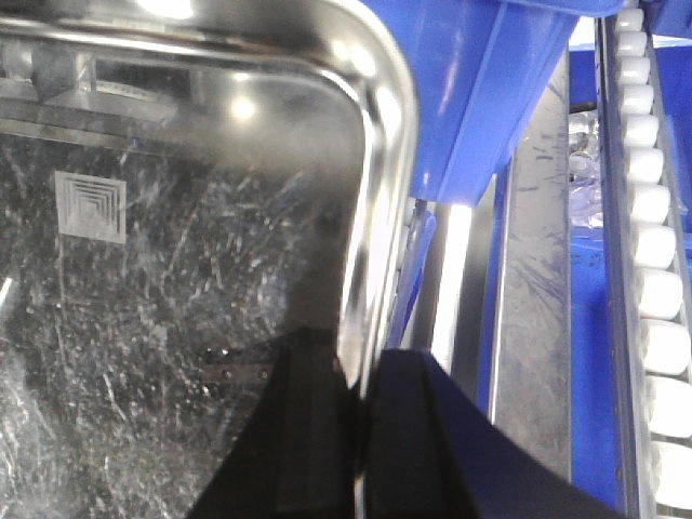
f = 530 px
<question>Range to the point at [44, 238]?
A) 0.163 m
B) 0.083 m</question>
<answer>A</answer>
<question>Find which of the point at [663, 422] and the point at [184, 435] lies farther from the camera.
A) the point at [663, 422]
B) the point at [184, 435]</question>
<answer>A</answer>
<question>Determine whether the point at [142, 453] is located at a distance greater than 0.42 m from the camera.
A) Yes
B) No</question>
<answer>B</answer>
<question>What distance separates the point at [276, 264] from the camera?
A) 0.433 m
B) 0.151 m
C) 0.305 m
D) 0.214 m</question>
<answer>B</answer>
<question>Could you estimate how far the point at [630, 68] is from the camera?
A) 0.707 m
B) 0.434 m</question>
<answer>B</answer>
